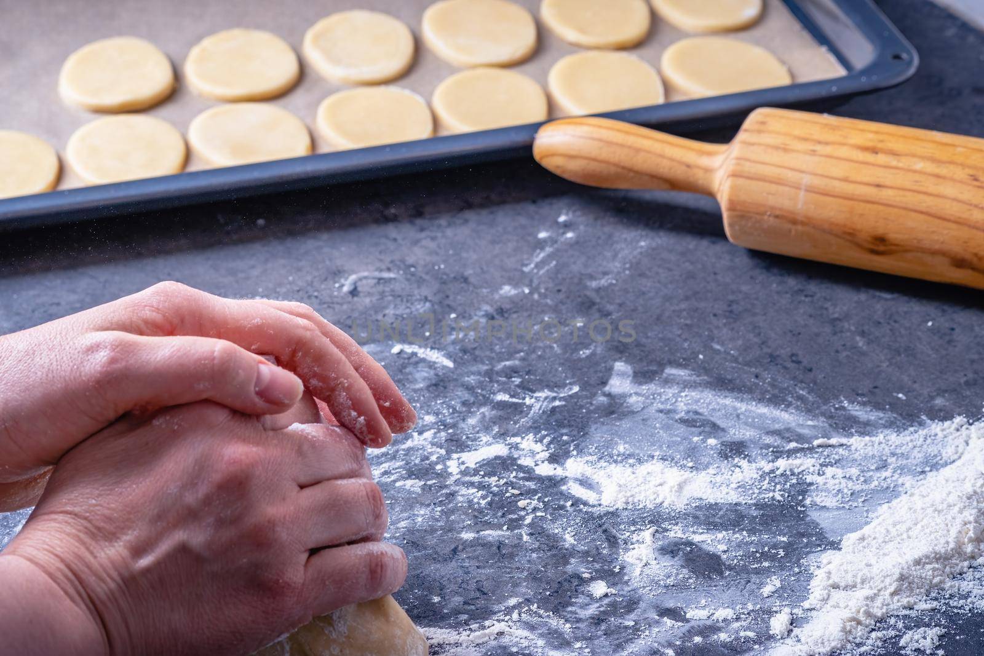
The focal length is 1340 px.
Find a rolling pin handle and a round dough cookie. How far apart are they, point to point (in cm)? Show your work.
Rolling pin handle: at (628, 155), depth ~ 56.4 cm
Round dough cookie: at (721, 67), depth ~ 67.8 cm
Offset across the image ~ 8.3 cm
Depth offset = 67.8 - 56.4 = 11.4 cm
Straight-line distance = sqrt(offset across the image**2 + depth offset**2) = sqrt(8.3**2 + 11.4**2) = 14.1 cm
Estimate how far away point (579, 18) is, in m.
0.71
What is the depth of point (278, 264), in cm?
56.1
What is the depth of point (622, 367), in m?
0.52
